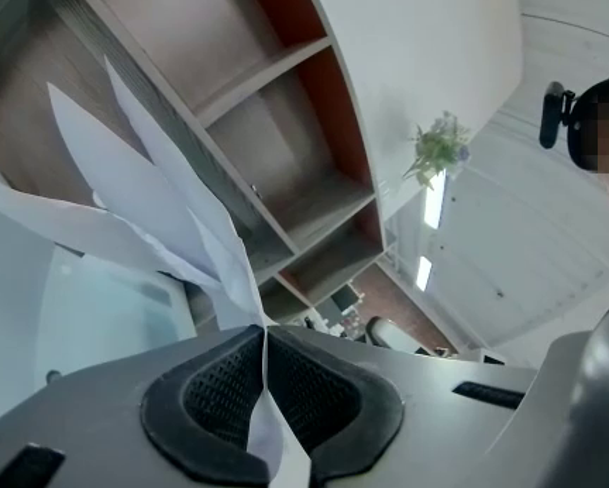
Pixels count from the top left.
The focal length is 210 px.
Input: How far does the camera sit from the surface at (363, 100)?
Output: 44.5cm
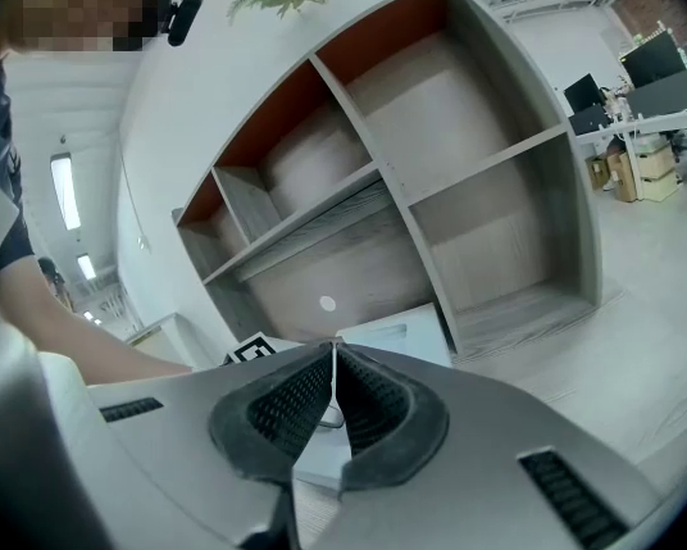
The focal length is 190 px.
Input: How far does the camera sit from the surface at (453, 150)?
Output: 28.3cm
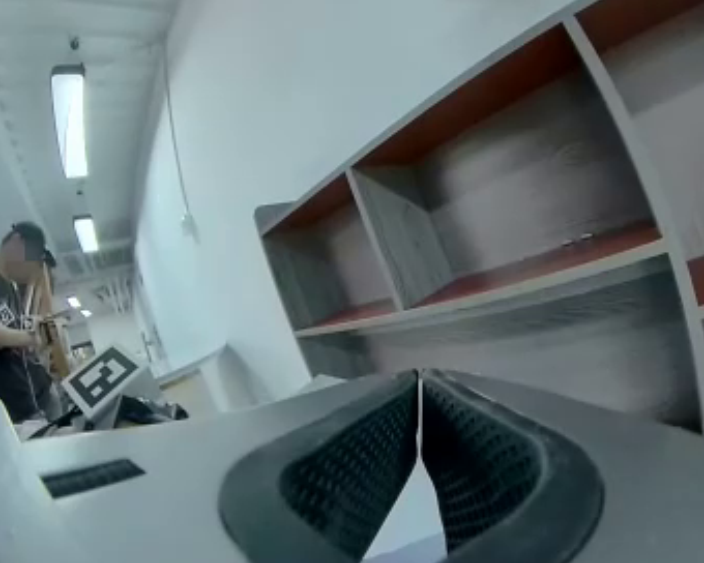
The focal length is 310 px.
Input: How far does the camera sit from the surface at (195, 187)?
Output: 137.7cm
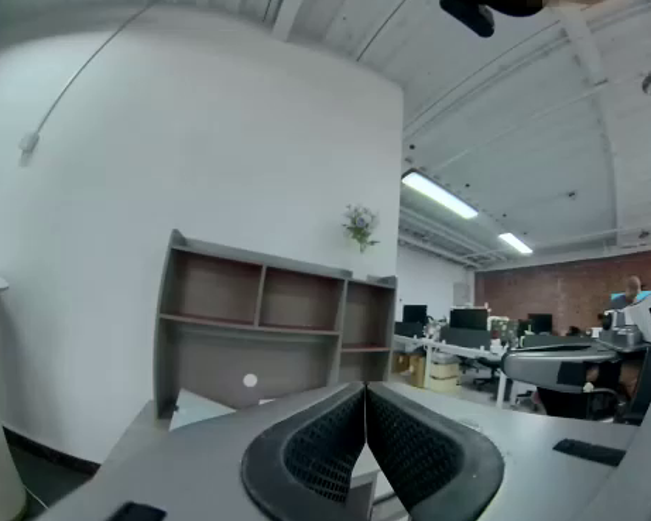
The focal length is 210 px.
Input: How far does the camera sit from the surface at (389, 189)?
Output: 115.8cm
